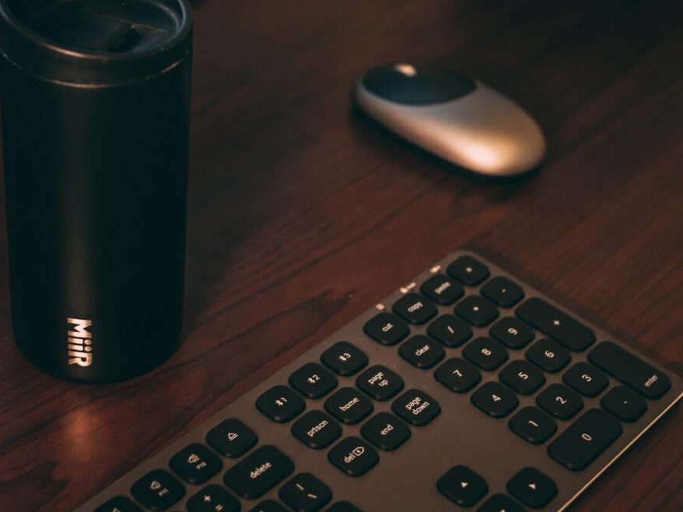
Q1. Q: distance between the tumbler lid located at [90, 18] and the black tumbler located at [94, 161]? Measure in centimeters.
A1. 5.2 cm

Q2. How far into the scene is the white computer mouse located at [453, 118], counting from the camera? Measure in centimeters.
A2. 77.9 cm

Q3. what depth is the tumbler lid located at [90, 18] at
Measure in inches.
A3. 23.4 in

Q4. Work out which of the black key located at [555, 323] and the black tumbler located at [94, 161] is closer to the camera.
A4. the black tumbler

